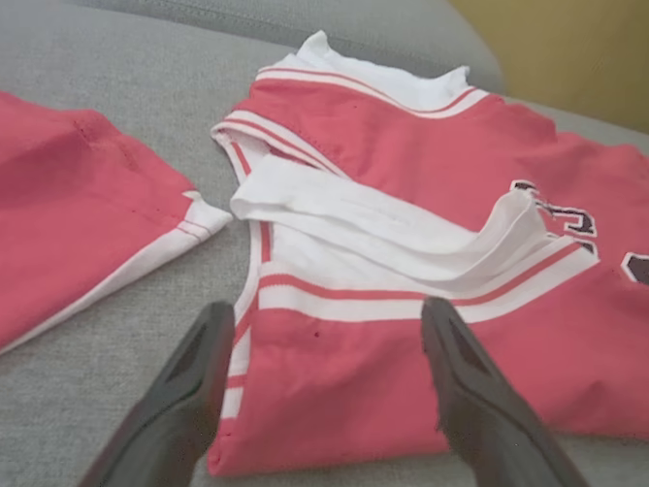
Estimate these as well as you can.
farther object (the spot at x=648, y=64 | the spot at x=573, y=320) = spot at x=648, y=64
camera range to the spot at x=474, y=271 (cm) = 18.5
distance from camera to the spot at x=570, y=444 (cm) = 16.8
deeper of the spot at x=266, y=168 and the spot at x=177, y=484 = spot at x=266, y=168
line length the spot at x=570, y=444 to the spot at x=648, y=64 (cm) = 60.3
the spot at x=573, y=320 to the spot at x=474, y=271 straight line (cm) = 4.7
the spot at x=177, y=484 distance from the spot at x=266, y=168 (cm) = 15.1
